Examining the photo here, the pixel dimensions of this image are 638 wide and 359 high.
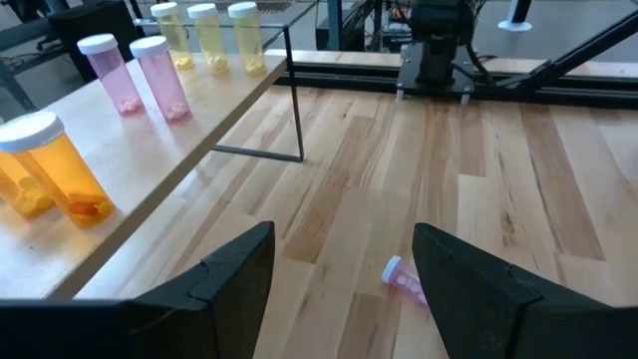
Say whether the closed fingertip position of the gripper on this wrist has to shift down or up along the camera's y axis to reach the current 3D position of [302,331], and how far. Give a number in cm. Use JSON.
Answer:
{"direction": "down", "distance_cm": 10.9}

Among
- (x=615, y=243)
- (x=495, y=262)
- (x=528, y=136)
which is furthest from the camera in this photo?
(x=528, y=136)

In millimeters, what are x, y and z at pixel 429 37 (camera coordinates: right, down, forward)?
(169, -226, 502)

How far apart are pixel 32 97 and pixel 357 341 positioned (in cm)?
353.2

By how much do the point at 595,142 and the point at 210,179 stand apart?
0.52 meters

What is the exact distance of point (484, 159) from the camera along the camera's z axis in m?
0.42

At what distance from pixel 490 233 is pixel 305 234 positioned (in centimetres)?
19.4

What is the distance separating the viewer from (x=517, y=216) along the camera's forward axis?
0.35 metres

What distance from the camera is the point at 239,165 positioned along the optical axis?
1.503 ft

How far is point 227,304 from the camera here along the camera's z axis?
0.06 metres

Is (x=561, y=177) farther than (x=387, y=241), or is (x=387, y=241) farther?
(x=561, y=177)

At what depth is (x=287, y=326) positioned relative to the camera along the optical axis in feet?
0.92

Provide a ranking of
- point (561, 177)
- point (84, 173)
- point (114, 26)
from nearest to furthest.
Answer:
point (84, 173)
point (561, 177)
point (114, 26)

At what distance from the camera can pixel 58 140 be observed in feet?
0.51

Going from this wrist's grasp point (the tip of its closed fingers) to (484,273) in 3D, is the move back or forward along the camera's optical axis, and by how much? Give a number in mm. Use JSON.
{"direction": "back", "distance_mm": 39}

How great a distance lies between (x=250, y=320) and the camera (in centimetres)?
7.8

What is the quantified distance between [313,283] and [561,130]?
0.41 m

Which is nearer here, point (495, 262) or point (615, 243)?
point (495, 262)

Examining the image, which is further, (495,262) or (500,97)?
(500,97)

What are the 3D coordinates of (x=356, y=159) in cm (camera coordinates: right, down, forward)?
(4.8, -3.2, 44.5)

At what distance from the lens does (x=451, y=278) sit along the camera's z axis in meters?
0.08

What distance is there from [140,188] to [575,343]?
8.72 inches

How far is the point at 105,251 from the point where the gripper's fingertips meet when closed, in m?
0.15

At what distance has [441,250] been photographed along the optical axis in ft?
0.29

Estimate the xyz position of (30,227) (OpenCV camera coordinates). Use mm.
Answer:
(-171, 27, 187)

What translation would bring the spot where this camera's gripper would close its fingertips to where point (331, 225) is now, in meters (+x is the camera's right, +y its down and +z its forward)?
(0.001, 0.030, 0.251)

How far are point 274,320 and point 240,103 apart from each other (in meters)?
0.19
